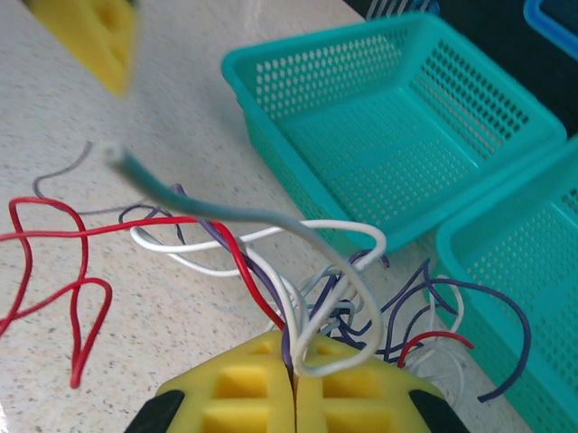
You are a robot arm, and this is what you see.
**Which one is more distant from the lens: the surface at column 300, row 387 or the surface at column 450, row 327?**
The surface at column 450, row 327.

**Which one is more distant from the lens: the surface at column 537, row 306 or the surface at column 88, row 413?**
The surface at column 537, row 306.

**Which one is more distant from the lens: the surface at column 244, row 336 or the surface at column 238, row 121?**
The surface at column 238, row 121.

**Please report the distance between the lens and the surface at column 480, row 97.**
About 48.3 cm.

